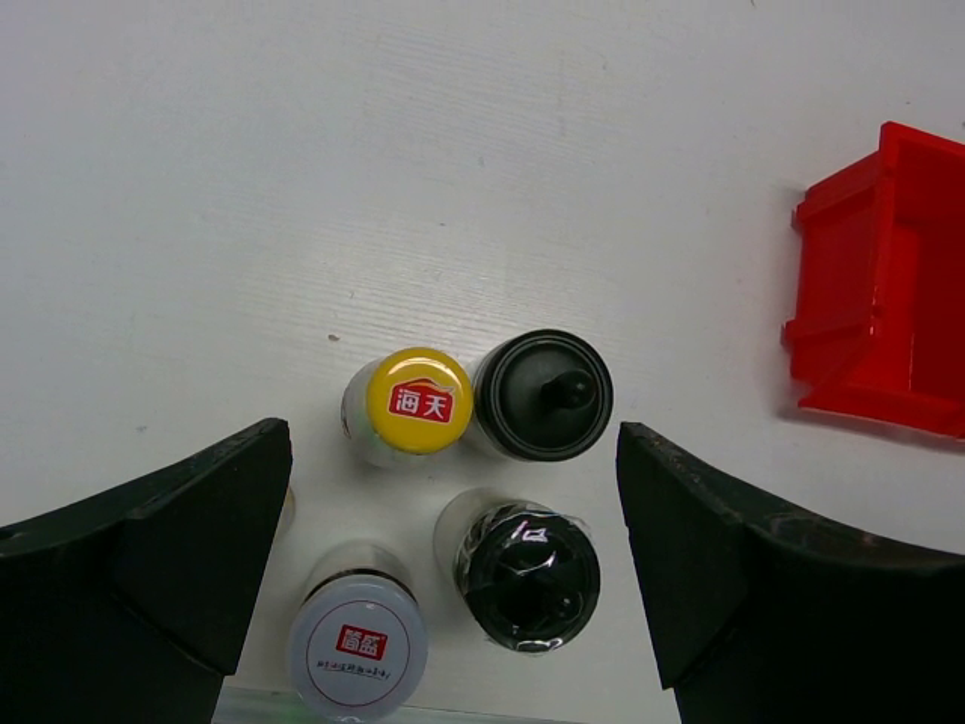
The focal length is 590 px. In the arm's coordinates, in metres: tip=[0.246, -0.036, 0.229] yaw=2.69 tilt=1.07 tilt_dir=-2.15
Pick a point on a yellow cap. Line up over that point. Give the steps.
Yellow cap: pixel (419, 398)
Going straight down, the gripper lands at: (432, 439)
Error right in the image: about -0.004 m
Error up in the image: about 0.013 m
Image right, in the arm's axes = (cos(yaw), sin(yaw)) = (cos(2.69), sin(2.69)) = (-0.900, 0.436)
Image up, in the arm's axes = (-sin(yaw), cos(yaw)) = (-0.436, -0.900)
Move = error right * image right + error up * image up = -0.004 * (-0.900, 0.436) + 0.013 * (-0.436, -0.900) = (-0.002, -0.013) m
Goal = tip + move = (0.246, -0.036) + (-0.002, -0.013) = (0.244, -0.049) m
Length of the move = sqrt((-0.002)^2 + (-0.013)^2) = 0.013 m
Lined up already (within 0.02 m)? 0.013 < 0.02, so yes
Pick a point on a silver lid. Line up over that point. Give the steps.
Silver lid: pixel (359, 650)
Going straight down, the gripper lands at: (432, 439)
Error right in the image: about -0.016 m
Error up in the image: about -0.087 m
Image right, in the arm's axes = (cos(yaw), sin(yaw)) = (cos(2.69), sin(2.69)) = (-0.900, 0.436)
Image up, in the arm's axes = (-sin(yaw), cos(yaw)) = (-0.436, -0.900)
Move = error right * image right + error up * image up = -0.016 * (-0.900, 0.436) + (-0.087) * (-0.436, -0.900) = (0.052, 0.071) m
Goal = tip + move = (0.246, -0.036) + (0.052, 0.071) = (0.298, 0.035) m
Length of the move = sqrt(0.052^2 + 0.071^2) = 0.088 m
Lined up already (within 0.02 m)? 0.088 >= 0.02, so no
